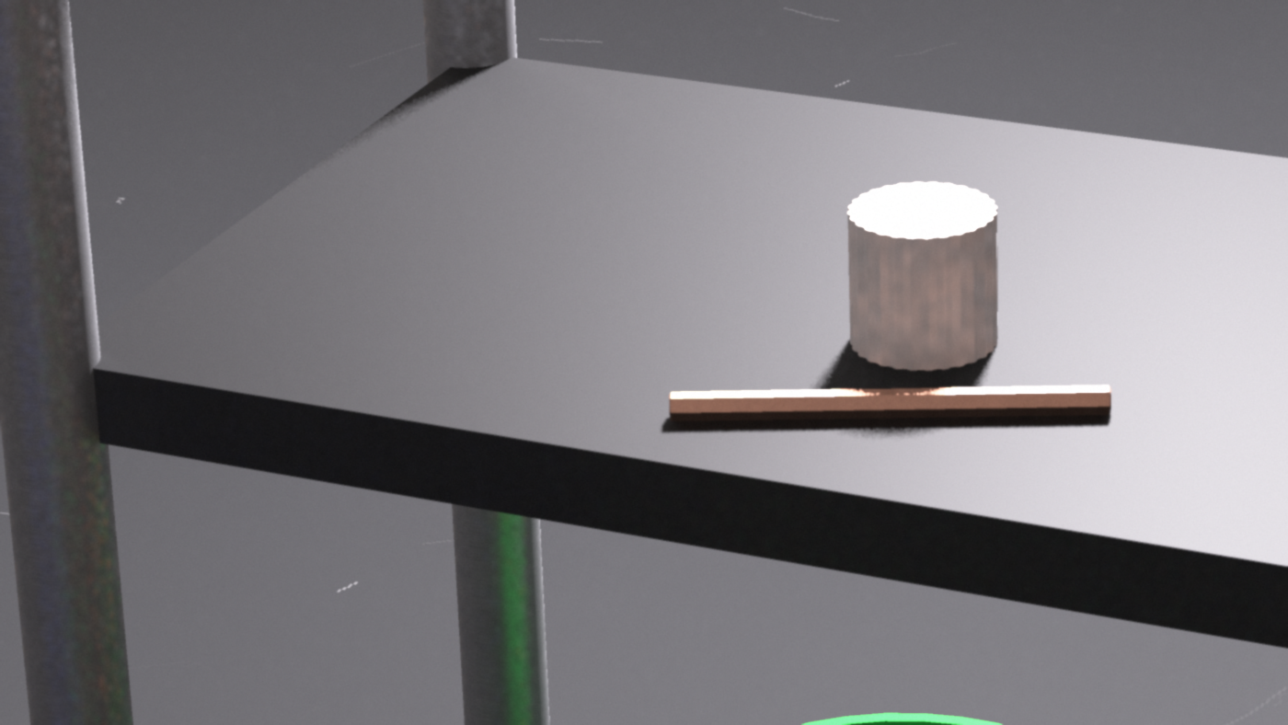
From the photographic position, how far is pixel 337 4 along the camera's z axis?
1679 millimetres

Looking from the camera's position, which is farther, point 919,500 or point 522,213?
point 522,213

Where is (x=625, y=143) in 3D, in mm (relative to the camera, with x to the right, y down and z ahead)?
(-4, -43, 941)

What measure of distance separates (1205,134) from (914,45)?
128 mm

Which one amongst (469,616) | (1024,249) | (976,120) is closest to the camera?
(1024,249)

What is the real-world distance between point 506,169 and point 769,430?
0.134 meters

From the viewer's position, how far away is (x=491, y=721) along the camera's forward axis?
3.432ft

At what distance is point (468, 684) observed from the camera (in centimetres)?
104.6

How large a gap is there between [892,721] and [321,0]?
755 millimetres

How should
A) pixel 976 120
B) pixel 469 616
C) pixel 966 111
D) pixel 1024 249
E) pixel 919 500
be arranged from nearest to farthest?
pixel 919 500 < pixel 1024 249 < pixel 976 120 < pixel 469 616 < pixel 966 111

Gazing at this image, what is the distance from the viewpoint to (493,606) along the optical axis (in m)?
1.034

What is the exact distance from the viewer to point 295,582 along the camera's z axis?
1263mm

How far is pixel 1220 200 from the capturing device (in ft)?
2.964

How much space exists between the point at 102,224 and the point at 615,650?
0.343 metres

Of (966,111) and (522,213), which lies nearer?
(522,213)

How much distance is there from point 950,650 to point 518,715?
199 mm

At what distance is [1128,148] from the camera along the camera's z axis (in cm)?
92.9

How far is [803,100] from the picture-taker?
37.77 inches

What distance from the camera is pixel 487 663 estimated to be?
1.040 meters

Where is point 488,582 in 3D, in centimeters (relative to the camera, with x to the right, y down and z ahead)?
(-3.4, 4.8, 103.2)

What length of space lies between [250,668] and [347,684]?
28 mm

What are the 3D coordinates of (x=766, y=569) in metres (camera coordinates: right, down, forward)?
(0.032, 0.055, 1.260)

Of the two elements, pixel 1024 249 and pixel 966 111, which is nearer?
pixel 1024 249
